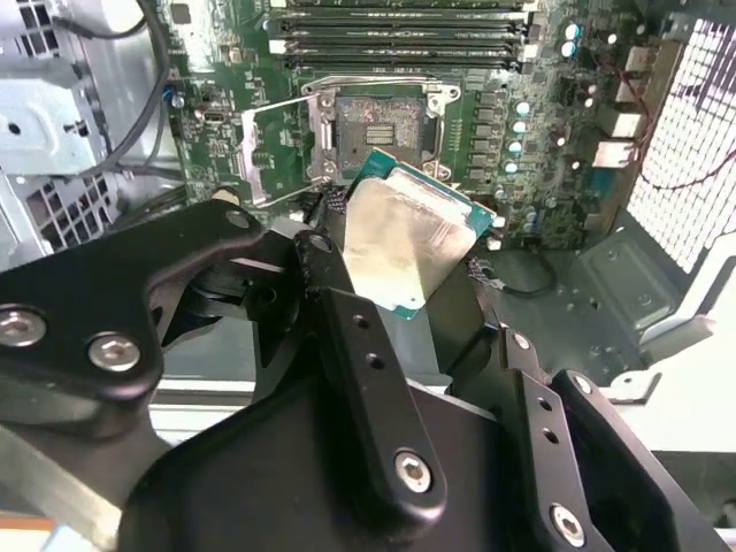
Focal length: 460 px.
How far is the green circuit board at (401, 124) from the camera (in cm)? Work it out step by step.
Real size ≈ 28.3 cm
Endpoints: (171, 124), (595, 124)
Apparent size = 595 - 171 = 424 px
Depth = focal length · real size / apparent size = 460 · 28.3 / 424 = 30.7 cm
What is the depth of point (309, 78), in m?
0.290
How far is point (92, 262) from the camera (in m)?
0.073
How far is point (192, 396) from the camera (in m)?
0.245
